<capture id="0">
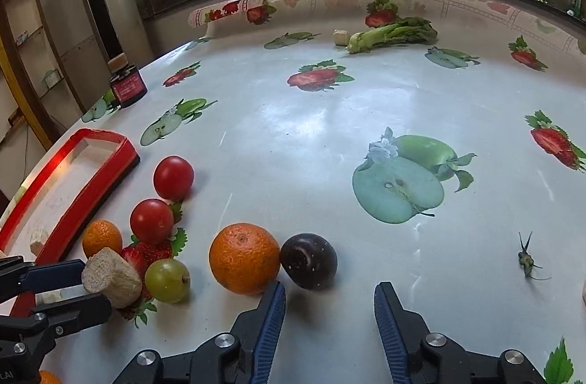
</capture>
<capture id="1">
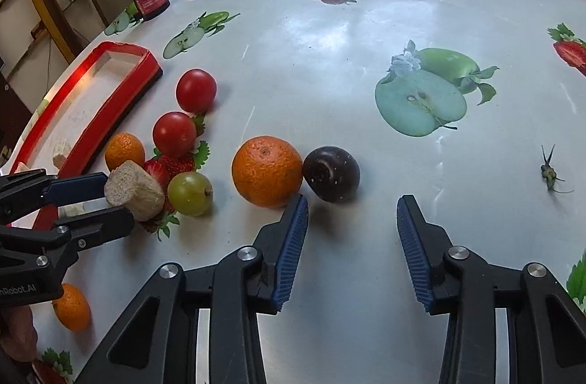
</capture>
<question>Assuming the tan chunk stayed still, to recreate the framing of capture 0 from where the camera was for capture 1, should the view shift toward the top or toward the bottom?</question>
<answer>Toward the top.</answer>
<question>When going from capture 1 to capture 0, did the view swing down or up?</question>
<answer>Up.</answer>
